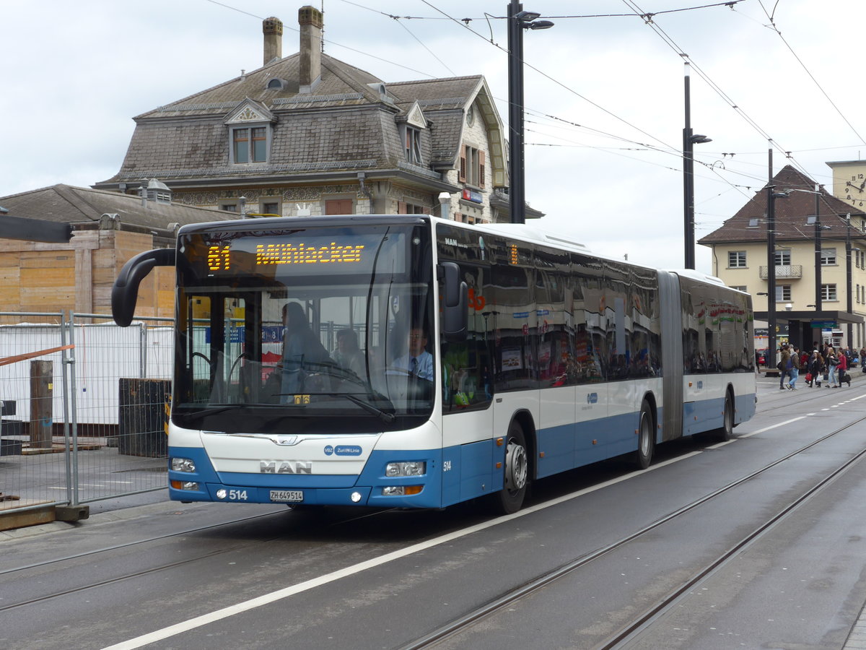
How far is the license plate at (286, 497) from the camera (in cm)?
1306.9
